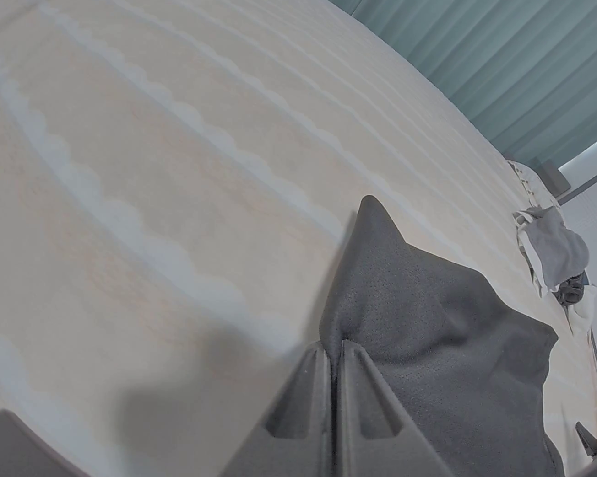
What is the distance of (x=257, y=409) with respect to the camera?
8.3 cm

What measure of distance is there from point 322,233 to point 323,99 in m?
0.161

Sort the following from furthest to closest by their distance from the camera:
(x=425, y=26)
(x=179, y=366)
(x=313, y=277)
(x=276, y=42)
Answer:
(x=425, y=26), (x=276, y=42), (x=313, y=277), (x=179, y=366)

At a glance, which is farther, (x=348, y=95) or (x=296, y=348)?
(x=348, y=95)

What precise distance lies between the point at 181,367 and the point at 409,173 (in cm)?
25.4

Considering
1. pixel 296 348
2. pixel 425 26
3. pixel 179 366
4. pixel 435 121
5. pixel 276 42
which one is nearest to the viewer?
pixel 179 366

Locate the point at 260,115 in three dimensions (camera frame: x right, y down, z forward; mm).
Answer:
(-30, -92, 166)

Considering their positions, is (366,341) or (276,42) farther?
(276,42)

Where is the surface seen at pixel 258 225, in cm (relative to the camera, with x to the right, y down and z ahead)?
(-2.1, -0.7, 12.4)

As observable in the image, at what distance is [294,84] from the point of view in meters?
0.209

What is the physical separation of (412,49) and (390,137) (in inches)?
53.24

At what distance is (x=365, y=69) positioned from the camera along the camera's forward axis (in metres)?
0.357

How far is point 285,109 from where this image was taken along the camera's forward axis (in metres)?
0.183

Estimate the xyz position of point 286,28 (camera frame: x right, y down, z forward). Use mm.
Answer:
(-29, -321, 289)

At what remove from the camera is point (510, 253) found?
302 millimetres

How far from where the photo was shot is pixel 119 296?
0.081 m

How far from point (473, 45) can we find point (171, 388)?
1683mm

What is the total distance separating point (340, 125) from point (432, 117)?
1.241 feet

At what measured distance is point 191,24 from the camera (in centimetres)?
18.5

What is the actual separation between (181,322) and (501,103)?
175.3cm

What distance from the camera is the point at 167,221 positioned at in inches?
4.06

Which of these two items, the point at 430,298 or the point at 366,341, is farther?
the point at 430,298

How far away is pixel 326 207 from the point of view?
15.3 cm
